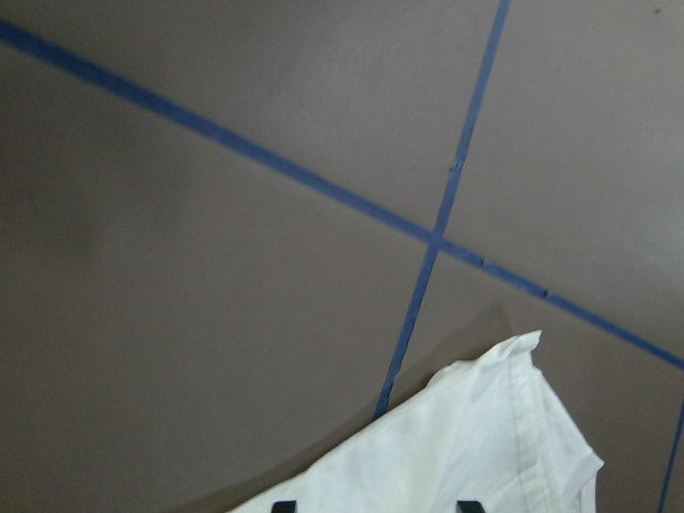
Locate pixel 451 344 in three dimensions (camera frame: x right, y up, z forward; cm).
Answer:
(8.2, -6.4, 37.5)

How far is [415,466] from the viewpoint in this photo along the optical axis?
0.349 m

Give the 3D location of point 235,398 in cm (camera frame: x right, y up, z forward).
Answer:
(-6.3, -8.1, 29.2)

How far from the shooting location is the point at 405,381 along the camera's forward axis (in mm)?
354

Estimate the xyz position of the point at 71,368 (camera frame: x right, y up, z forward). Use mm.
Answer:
(-136, -54, 248)

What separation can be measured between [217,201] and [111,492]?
0.164 m

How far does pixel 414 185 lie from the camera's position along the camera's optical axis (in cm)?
35.8

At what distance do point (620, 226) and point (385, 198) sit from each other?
289 millimetres

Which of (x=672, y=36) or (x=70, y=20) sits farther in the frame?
(x=672, y=36)

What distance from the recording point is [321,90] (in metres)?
0.320

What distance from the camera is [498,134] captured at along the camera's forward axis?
0.406m

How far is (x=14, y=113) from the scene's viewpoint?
0.771 ft

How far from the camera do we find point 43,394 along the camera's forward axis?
0.242 m

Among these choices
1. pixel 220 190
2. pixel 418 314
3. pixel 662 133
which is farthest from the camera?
pixel 662 133

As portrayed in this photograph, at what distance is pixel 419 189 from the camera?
36.0 centimetres

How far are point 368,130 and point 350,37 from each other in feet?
0.204

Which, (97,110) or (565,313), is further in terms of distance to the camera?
(565,313)

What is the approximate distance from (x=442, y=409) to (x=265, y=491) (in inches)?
5.41

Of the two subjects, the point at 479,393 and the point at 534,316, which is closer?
the point at 479,393

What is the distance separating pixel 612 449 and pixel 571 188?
10.25 inches

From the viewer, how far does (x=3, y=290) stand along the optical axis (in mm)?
233

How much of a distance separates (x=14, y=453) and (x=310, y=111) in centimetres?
24.4

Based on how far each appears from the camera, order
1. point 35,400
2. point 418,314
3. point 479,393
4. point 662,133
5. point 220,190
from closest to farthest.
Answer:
point 35,400, point 220,190, point 418,314, point 479,393, point 662,133
